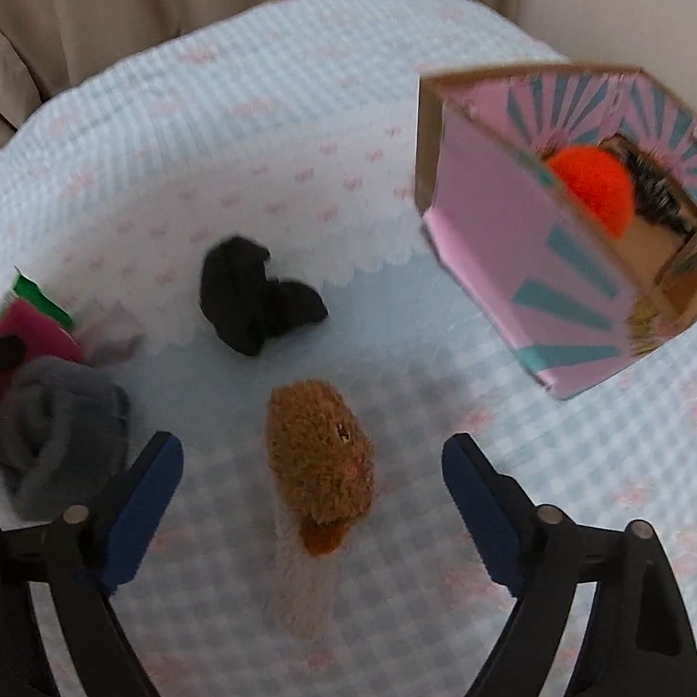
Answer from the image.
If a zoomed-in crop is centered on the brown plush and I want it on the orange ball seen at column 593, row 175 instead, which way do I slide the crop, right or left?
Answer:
right
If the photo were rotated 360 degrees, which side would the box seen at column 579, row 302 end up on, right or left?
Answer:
right
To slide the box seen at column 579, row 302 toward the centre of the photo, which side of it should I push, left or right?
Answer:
right
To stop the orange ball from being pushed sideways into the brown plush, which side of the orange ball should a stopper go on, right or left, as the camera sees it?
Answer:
left
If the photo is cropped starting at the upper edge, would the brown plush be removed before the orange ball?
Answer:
no
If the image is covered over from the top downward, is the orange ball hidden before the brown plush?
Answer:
yes
